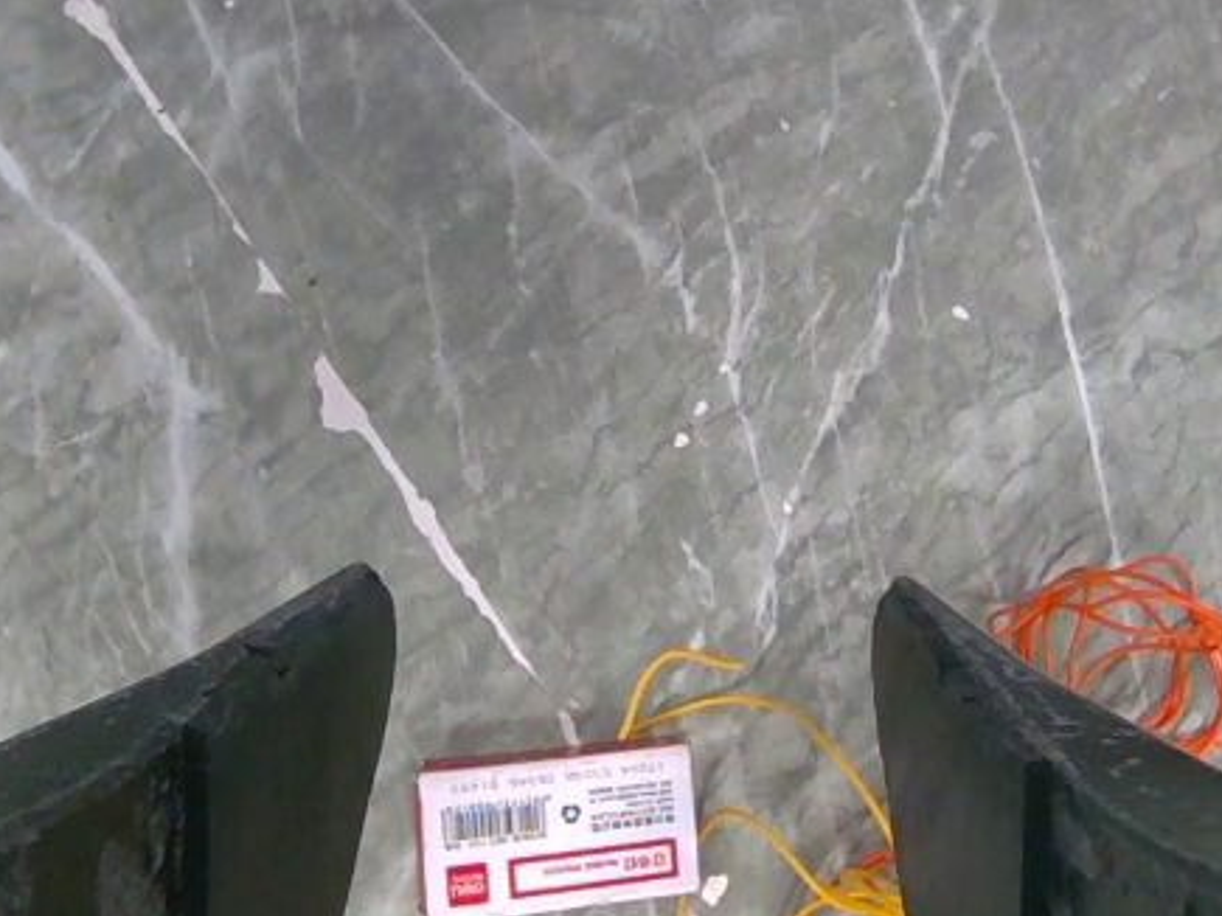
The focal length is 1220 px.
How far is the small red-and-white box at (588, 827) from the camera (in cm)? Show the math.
True size ≈ 6.9 cm
Opposite edges: (419, 845), (696, 817)
Size in pixels = √((696 - 419)² + (845 - 817)²) = 278 px
Distance = focal length × true size / size in pixels = 1220 × 6.9 / 278 = 30.3 cm
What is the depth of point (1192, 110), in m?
0.385
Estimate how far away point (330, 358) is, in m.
0.319
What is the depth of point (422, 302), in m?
0.326
